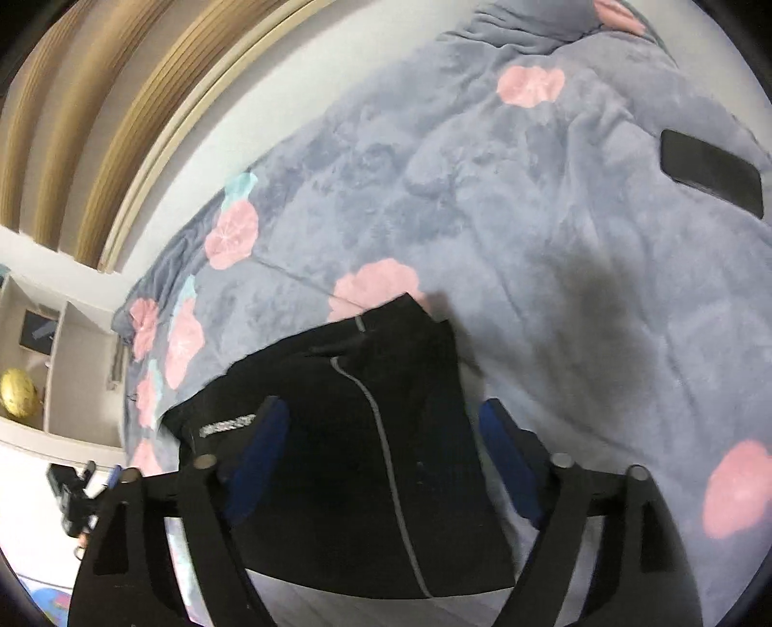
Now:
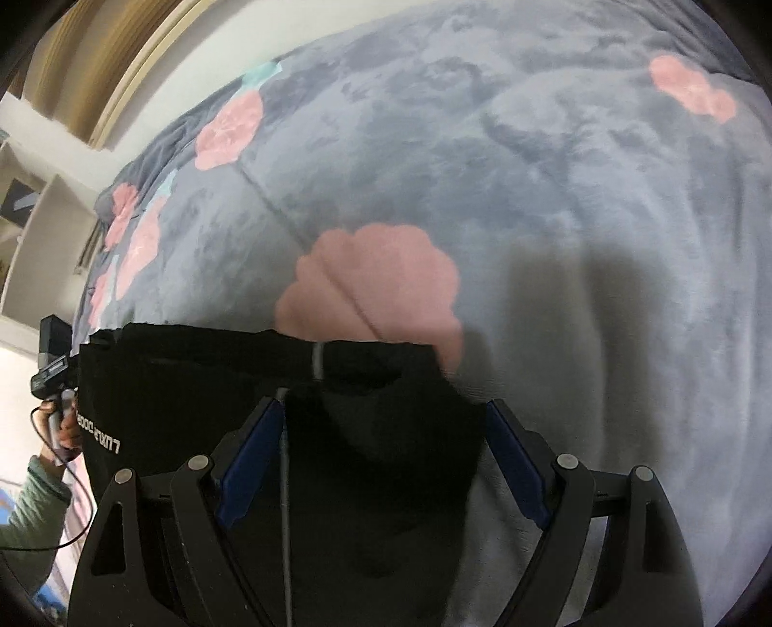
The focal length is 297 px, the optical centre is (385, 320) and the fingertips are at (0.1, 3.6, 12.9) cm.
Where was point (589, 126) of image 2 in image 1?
[460, 163]
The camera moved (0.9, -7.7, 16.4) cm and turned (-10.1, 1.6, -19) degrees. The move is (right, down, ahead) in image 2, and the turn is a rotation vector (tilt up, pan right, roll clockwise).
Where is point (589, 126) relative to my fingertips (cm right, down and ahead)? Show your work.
In image 1: (460, 163)
Lens distortion: too large to triangulate
Depth ≈ 15.6 cm
Right of the camera ≈ 16.3 cm
Down from the camera ≈ -15.5 cm
Offset = (right, down, depth) - fingertips = (16.3, -15.5, 15.6) - (0.1, 3.6, 12.9) = (16.2, -19.1, 2.7) cm
Between the fingers? no
